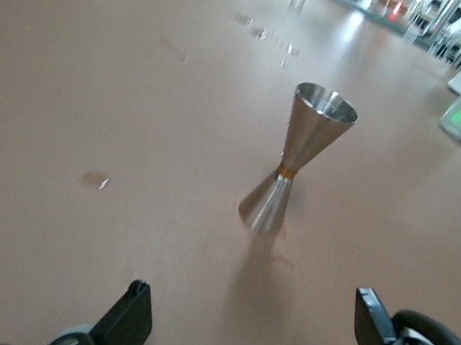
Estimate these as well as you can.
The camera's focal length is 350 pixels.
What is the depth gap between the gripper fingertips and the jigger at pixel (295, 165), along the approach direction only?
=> Roughly 10.6 cm.
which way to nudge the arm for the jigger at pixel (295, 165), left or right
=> Right.
